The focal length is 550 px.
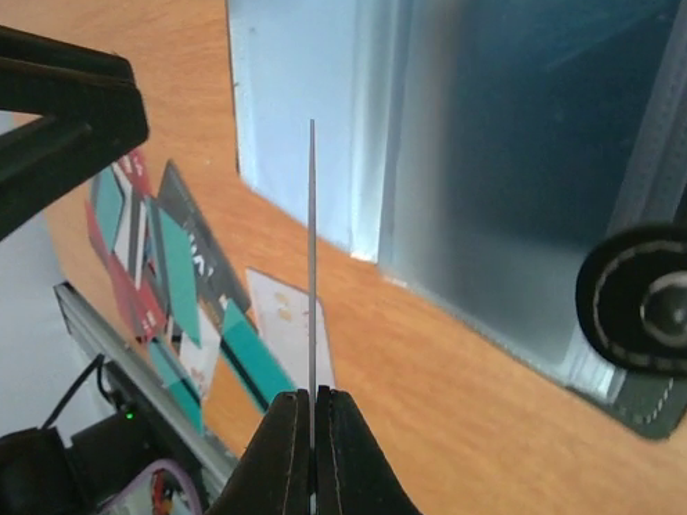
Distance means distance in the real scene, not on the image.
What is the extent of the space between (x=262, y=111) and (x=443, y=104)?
71 mm

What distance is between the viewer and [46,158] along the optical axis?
0.433 feet

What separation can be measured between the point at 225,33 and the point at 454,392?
14.2 cm

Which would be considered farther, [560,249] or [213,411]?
[213,411]

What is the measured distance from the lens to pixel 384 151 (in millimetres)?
137

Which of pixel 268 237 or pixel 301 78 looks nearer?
pixel 301 78

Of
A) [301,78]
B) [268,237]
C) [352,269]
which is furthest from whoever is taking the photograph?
[268,237]

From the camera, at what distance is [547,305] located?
116 mm

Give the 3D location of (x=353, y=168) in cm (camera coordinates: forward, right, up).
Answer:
(14.6, 0.3, 2.4)

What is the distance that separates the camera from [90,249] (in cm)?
47.4

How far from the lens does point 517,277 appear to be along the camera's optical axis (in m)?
0.119

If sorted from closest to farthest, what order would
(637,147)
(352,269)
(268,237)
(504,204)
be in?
(637,147), (504,204), (352,269), (268,237)

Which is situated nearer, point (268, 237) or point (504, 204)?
point (504, 204)

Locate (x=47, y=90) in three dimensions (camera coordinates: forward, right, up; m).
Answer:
(0.121, -0.069, 0.039)

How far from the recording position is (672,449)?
117 millimetres

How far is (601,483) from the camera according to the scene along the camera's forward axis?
5.29 inches

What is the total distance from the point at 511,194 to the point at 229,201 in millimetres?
146

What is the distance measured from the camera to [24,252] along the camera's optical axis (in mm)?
666

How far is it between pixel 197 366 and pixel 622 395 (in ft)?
0.911

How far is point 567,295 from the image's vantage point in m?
0.112

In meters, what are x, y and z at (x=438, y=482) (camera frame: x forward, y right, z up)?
(0.187, 0.031, -0.074)

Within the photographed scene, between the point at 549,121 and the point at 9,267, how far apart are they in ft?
2.377

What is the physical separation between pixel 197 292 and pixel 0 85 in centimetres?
19.3
